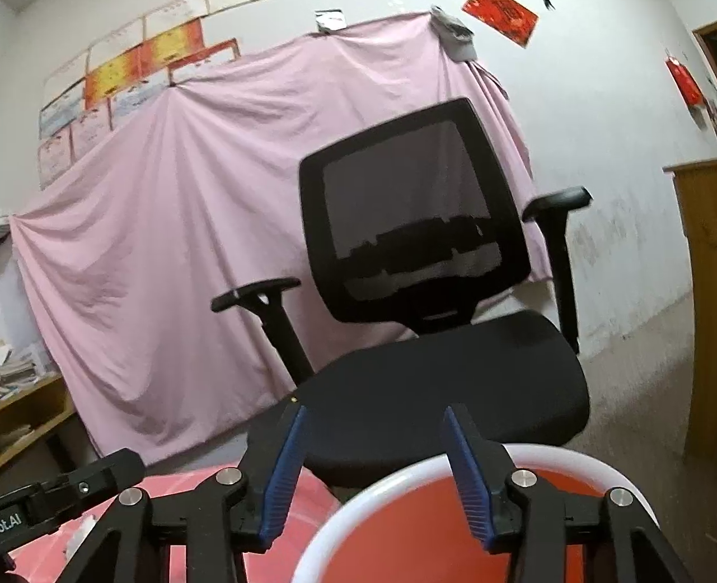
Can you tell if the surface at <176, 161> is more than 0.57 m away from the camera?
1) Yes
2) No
1)

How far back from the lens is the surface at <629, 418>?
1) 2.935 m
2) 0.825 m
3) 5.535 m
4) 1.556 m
2)

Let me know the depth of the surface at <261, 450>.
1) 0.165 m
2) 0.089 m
2)

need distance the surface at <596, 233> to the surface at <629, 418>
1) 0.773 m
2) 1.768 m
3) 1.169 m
1)

